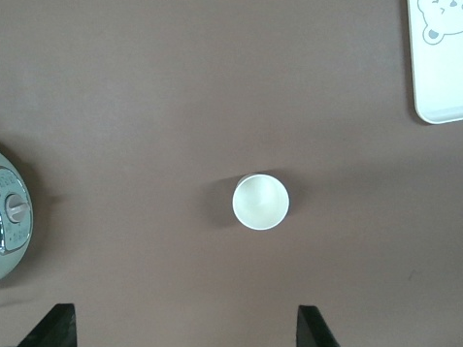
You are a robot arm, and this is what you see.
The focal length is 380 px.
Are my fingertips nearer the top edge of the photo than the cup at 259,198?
No.

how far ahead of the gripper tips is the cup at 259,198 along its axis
~429 mm.

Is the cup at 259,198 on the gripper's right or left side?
Right.

